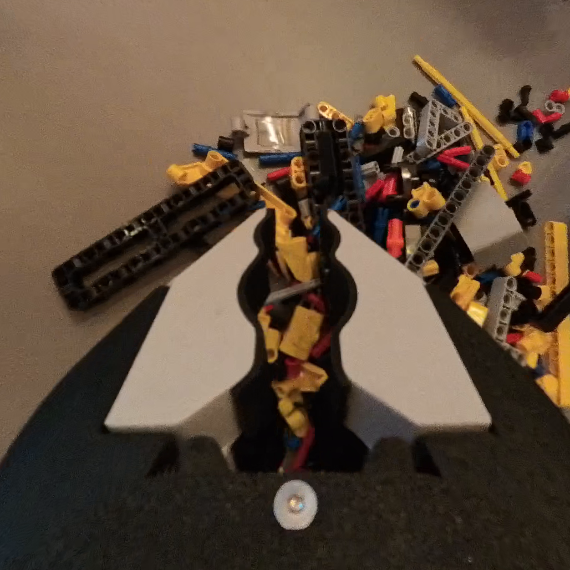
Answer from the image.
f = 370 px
Depth of the point at (236,238) from the viewer, in cm? Just the number.
11.4
Depth of the point at (137,43) from the viewer, in cm? Just the number.
19.6
Depth of the point at (318,453) from the viewer, in cm? Just the number.
18.2
Depth of the point at (142,163) from the viewer, in cm? Just the number.
19.2
